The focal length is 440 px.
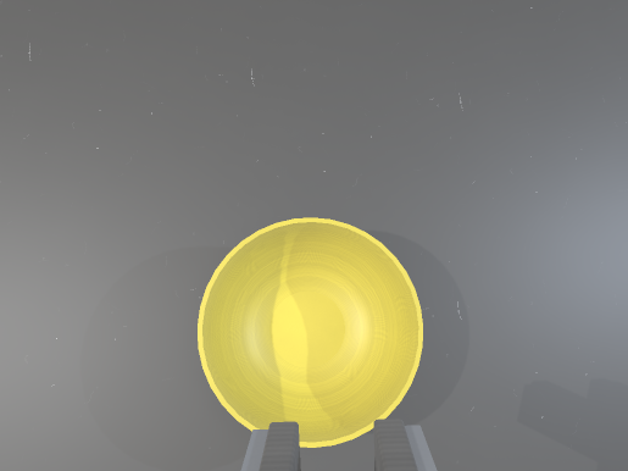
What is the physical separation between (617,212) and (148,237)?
0.38 m

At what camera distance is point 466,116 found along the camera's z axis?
374mm

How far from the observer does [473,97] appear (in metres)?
0.38

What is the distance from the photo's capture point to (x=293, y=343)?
31.7 cm

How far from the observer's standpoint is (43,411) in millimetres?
299

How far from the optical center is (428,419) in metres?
0.32

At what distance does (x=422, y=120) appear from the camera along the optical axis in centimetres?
37.1

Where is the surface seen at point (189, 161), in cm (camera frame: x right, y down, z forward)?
(-9.7, -5.7, 34.7)

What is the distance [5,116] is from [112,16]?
11.7 cm

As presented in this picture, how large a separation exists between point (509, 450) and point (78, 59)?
447 millimetres

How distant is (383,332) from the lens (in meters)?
0.31

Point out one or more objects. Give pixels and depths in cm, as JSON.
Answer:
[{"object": "bowl", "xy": [310, 331], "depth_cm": 32.0}]

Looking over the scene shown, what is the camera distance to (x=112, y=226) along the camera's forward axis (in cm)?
33.1

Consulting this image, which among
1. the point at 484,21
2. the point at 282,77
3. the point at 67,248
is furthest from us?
the point at 484,21

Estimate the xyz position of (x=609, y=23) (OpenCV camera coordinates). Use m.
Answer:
(0.270, -0.193, 0.407)

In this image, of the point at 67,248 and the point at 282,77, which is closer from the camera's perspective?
the point at 67,248

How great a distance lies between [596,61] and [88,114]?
1.429 feet
